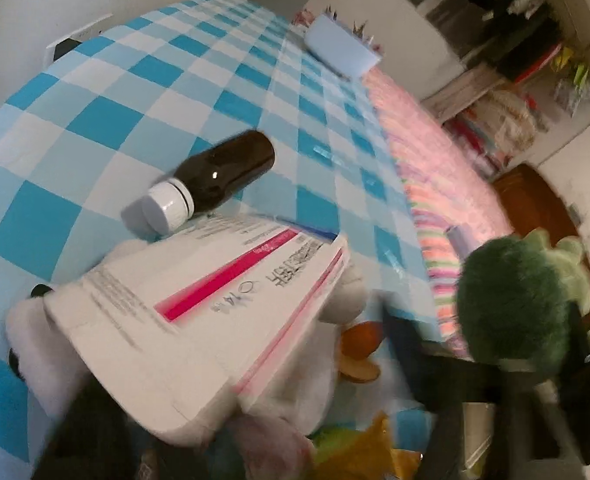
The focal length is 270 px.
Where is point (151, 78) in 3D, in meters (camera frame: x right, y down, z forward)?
(-0.160, -0.174, 0.224)

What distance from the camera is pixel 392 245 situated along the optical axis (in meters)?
0.34

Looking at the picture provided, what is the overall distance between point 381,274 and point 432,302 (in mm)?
115

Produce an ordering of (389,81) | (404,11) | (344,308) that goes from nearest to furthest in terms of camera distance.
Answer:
(344,308), (389,81), (404,11)

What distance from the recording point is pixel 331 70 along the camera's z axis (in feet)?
1.97

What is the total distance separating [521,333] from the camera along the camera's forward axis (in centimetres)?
9.3

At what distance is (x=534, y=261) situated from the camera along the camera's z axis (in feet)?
0.33

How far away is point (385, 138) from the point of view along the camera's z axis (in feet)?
1.81

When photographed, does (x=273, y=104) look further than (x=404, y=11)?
No

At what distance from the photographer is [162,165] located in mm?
191

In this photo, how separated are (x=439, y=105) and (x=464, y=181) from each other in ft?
6.58

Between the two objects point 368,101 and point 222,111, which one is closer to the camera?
point 222,111

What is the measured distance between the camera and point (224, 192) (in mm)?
184

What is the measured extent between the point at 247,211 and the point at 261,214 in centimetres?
1.3

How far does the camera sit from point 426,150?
0.76m

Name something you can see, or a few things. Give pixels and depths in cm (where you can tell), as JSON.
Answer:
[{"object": "white plush toy", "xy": [302, 387]}, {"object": "blue checked table", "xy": [89, 90]}, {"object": "brown bottle", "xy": [215, 178], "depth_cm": 17.3}, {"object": "white medicine box", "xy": [202, 317]}]

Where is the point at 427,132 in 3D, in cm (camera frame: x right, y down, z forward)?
(55.6, -45.4, 97.0)

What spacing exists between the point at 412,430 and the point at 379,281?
0.563ft
